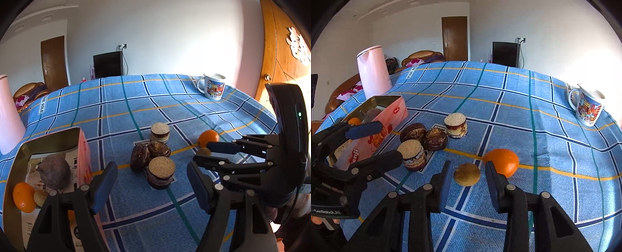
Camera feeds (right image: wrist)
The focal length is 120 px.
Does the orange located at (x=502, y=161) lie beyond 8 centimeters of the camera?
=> Yes
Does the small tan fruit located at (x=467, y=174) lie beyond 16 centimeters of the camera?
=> No
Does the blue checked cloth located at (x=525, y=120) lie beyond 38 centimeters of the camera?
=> No
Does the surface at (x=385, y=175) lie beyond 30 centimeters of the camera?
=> No
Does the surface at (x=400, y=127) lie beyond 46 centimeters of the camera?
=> No
